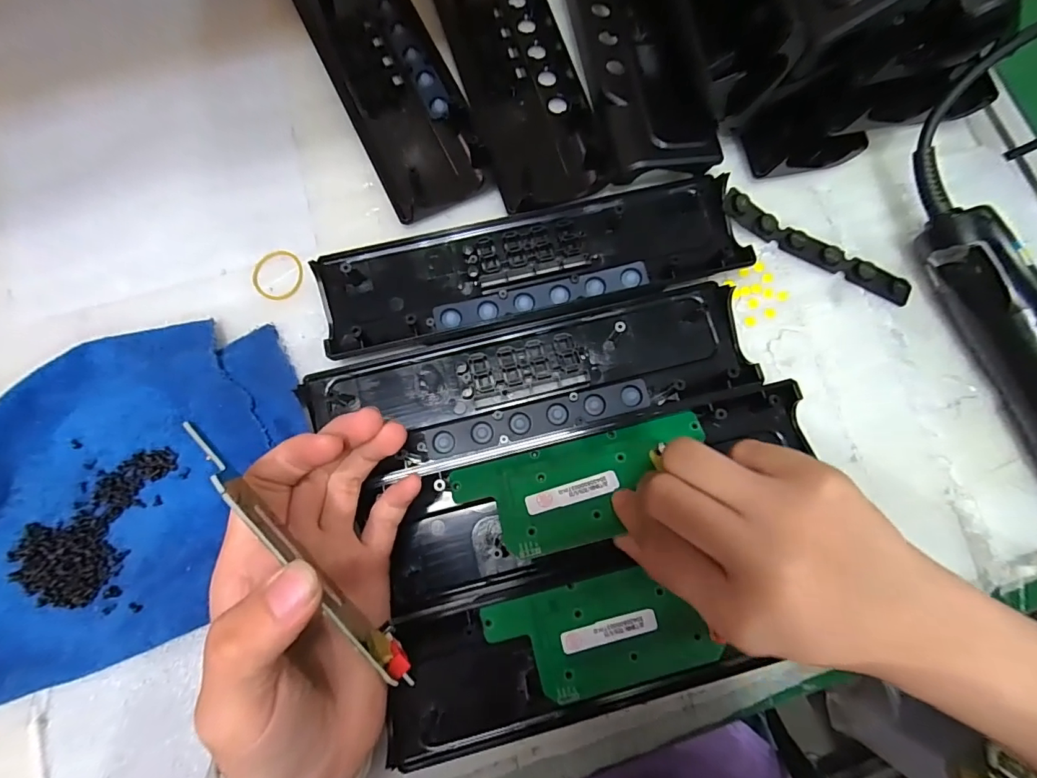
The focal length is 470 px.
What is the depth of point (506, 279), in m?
0.269
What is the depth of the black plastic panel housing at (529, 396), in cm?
26.4
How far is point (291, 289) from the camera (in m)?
0.277
